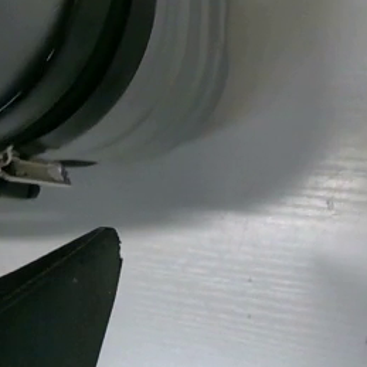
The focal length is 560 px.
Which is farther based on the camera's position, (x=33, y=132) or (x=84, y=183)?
(x=84, y=183)

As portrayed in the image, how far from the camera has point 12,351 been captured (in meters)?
0.10

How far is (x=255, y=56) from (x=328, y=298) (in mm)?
120

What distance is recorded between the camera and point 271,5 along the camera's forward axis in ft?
0.87

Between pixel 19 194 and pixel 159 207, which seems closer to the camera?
pixel 19 194

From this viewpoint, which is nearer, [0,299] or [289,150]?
[0,299]

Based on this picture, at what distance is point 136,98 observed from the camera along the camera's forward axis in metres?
0.19

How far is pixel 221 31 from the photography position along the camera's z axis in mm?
238

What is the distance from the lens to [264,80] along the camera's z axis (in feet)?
0.87

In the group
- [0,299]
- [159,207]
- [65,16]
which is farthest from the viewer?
[159,207]

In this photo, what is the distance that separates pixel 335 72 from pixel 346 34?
19mm

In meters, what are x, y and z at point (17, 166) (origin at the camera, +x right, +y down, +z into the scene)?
(-0.051, -0.006, 0.187)

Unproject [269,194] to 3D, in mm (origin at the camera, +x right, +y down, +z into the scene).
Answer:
(41, 5, 260)

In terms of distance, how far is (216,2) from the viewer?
0.23 meters

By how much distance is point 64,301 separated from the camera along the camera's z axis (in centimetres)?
11.9

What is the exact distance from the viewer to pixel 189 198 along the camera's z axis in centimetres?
27.9

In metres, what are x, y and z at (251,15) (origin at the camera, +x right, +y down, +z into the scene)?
(0.034, -0.083, 0.271)

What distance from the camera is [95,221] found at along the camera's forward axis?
0.30 metres

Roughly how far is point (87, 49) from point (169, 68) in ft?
0.16

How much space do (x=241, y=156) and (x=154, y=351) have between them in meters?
0.10

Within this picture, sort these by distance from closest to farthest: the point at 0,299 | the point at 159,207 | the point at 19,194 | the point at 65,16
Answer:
the point at 0,299 < the point at 65,16 < the point at 19,194 < the point at 159,207

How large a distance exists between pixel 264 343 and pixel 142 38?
0.502 ft
